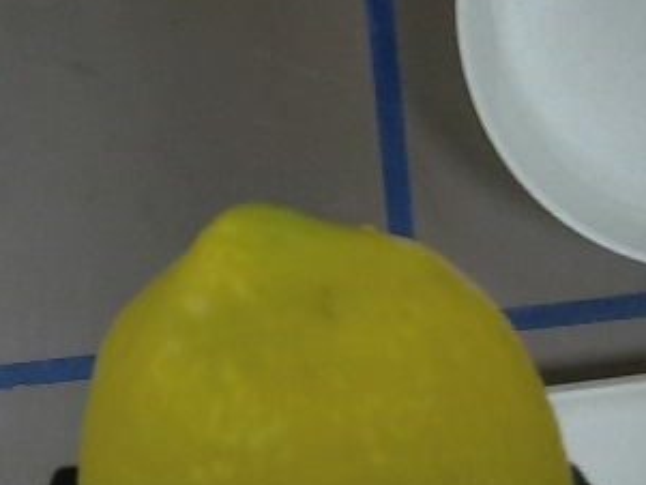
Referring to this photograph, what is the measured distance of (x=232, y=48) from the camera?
1.157ft

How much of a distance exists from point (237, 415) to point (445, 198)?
280mm

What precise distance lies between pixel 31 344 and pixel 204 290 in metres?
0.285

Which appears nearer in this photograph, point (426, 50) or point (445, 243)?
point (426, 50)

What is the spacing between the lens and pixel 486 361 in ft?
0.381

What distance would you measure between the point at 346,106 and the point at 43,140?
111 millimetres

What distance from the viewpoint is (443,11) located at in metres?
0.357

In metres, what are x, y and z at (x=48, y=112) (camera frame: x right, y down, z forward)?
(-0.099, -0.047, 0.352)

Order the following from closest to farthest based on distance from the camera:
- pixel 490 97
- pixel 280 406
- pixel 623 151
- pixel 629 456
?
pixel 280 406
pixel 490 97
pixel 623 151
pixel 629 456

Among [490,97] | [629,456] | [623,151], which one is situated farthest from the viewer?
[629,456]

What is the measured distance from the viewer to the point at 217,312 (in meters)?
0.111

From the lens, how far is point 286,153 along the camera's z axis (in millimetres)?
367

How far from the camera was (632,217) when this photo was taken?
374 mm

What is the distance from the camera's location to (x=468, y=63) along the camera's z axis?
33.5cm

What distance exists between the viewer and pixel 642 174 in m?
0.378

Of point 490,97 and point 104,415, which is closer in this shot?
point 104,415

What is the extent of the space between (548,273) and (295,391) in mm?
299

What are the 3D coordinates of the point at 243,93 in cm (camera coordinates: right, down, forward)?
(-2.9, -5.4, 35.8)

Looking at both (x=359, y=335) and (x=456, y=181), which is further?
(x=456, y=181)

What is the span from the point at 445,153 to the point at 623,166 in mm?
65

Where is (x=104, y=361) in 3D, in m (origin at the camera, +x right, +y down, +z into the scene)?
(-0.027, 0.015, 0.125)

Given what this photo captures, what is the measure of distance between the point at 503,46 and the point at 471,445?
0.265 meters

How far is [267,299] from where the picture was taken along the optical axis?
111mm
